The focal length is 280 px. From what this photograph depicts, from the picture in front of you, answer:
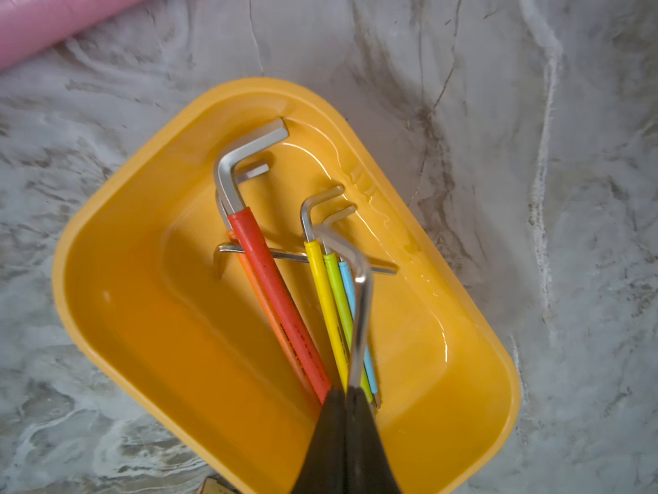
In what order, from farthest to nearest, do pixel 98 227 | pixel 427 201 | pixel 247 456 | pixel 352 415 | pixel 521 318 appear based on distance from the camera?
pixel 521 318 → pixel 427 201 → pixel 247 456 → pixel 98 227 → pixel 352 415

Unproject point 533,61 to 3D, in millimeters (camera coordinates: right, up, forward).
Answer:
(144, 121, 184)

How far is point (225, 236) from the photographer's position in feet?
0.645

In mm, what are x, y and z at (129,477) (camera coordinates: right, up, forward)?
(-160, -173, 235)

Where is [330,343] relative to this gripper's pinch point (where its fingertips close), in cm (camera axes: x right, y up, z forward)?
(-0.5, -1.6, 11.0)

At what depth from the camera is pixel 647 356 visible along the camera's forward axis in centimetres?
23.3

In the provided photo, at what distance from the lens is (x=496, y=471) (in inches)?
9.91

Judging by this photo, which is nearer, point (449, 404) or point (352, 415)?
point (352, 415)

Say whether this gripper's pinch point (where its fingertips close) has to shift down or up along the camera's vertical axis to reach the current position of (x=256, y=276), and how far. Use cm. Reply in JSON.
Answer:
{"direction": "up", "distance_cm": 3.2}

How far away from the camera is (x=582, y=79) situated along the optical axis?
187 millimetres

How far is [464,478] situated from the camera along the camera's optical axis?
167 millimetres

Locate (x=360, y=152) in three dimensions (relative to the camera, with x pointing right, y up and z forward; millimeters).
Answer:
(15, 41, 129)

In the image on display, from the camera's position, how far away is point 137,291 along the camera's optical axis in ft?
0.578

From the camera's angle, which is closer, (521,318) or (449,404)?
(449,404)

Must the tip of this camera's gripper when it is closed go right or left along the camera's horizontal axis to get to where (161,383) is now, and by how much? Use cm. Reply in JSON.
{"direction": "left", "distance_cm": 9.9}

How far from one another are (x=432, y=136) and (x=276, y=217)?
0.123m

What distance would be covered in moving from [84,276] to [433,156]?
21.4 centimetres

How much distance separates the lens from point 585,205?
0.205 meters

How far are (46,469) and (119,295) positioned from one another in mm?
181

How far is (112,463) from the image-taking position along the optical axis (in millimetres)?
232

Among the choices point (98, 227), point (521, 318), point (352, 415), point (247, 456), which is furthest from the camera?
point (521, 318)

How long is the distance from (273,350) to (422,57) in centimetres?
22.2

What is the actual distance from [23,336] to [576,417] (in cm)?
45.5

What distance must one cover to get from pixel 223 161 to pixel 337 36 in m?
0.107

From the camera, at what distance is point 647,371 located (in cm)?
23.6

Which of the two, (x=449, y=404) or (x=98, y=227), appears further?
(x=449, y=404)

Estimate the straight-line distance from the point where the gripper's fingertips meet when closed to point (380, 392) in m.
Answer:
0.149
